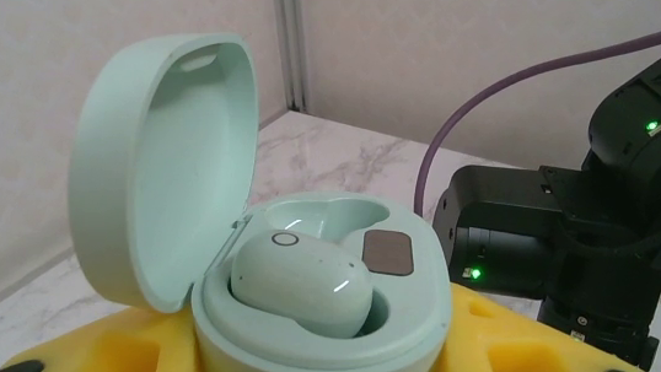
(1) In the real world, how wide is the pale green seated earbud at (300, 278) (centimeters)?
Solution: 1.2 centimeters.
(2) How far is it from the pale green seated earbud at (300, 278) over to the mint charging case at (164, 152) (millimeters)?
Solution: 33 millimeters.
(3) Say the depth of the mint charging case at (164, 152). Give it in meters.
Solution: 0.081 meters.
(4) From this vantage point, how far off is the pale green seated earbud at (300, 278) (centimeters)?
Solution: 6.5 centimeters.
